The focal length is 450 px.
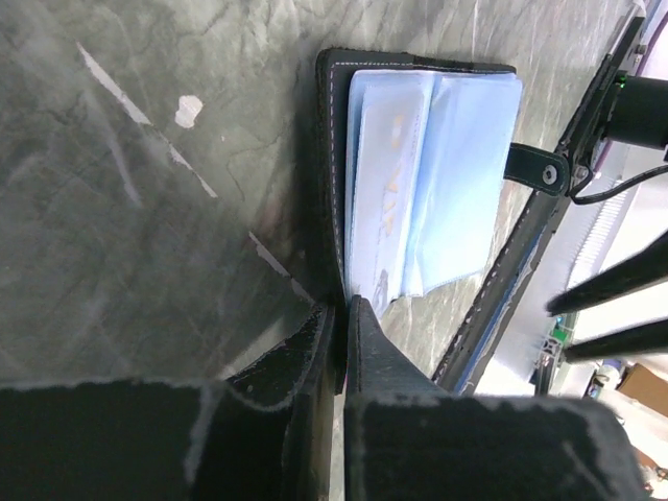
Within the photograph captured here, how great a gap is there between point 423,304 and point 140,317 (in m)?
0.17

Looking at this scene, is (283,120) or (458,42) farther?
(458,42)

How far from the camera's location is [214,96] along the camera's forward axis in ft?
0.34

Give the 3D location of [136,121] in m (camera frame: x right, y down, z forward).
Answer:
(-0.039, -0.025, 0.092)

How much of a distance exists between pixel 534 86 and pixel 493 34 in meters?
0.09

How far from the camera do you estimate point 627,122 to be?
0.40 m

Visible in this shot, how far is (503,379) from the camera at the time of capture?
53.7 cm

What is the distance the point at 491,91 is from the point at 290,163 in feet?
0.34

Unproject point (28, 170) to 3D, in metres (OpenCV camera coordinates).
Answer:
(-0.052, -0.014, 0.081)

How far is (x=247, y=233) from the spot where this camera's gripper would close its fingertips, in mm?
43

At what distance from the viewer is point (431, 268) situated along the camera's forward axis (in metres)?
0.20

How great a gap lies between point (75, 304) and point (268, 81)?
6.7 cm

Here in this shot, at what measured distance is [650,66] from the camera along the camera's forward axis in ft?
2.11

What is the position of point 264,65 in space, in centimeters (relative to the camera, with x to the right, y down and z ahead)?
(-1.7, -4.5, 11.1)

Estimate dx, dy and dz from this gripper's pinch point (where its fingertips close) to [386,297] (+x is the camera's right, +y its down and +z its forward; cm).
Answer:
(1.7, 0.1, 3.0)

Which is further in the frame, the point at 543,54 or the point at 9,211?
the point at 543,54

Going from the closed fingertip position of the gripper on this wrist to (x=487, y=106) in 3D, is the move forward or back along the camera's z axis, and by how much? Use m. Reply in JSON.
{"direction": "forward", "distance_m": 0.039}

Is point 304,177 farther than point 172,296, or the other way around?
point 304,177

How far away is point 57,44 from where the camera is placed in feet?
0.25

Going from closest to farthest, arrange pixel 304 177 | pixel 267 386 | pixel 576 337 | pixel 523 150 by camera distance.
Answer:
1. pixel 267 386
2. pixel 304 177
3. pixel 523 150
4. pixel 576 337

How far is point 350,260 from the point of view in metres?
0.14

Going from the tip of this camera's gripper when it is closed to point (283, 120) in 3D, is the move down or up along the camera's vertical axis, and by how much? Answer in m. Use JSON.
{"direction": "up", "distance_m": 0.053}

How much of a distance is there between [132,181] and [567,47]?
312 millimetres

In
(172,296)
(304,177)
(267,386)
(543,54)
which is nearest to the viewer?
(267,386)

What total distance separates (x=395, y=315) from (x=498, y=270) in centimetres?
16.1

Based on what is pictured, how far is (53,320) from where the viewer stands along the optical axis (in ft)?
0.30

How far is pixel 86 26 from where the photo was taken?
8.0 centimetres
